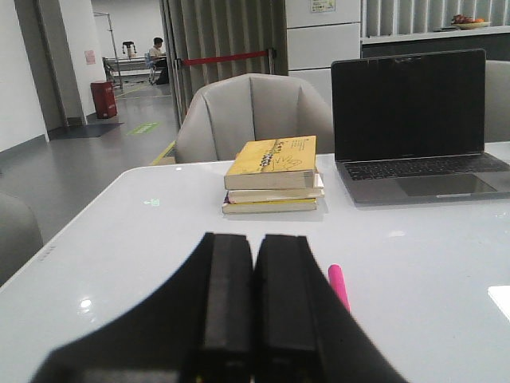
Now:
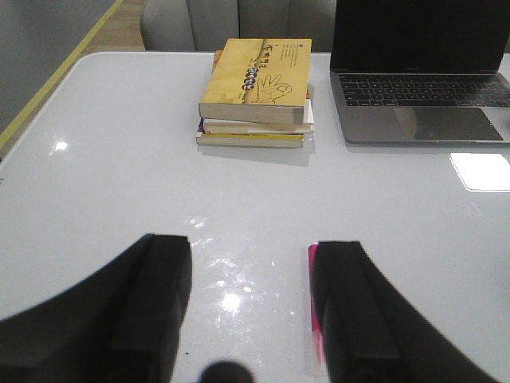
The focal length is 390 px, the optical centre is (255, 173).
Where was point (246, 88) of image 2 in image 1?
[263, 165]
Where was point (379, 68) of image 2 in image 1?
[378, 156]
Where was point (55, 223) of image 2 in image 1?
[99, 272]
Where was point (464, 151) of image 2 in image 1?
[465, 203]
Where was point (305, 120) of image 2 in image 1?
[316, 185]
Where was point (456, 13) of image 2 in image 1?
[433, 107]
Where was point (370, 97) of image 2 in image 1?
[372, 174]
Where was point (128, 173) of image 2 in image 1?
[163, 236]
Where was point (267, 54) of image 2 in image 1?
[279, 146]
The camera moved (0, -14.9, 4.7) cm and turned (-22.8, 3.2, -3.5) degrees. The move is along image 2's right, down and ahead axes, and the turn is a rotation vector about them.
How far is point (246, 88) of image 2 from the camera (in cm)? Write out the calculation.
Same point in image 1: (263, 165)
Lens distortion: small
Corrected for the turn = (263, 165) rotated by (22.8, -3.2, 3.5) degrees = (246, -1)
Shift in y = -1 - 88 = -89 px
Pixels from centre = -1 - 173 = -174 px
Depth = (focal length * move down - pixels from centre * move ahead) / shift = (390 * (-14.9) - (-174) * 4.7) / (-89) = (-5811 - (-817.8)) / (-89) = -4993.2 / (-89) = 56.1 cm
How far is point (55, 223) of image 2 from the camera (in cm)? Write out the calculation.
Same point in image 1: (99, 272)
Lens distortion: small
Corrected for the turn = (99, 272) rotated by (22.8, -3.2, 3.5) degrees = (75, 104)
Shift in y = 104 - 223 = -119 px
Pixels from centre = 104 - 173 = -69 px
Depth = (focal length * move down - pixels from centre * move ahead) / shift = (390 * (-14.9) - (-69) * 4.7) / (-119) = (-5811 - (-324.3)) / (-119) = -5486.7 / (-119) = 46.1 cm
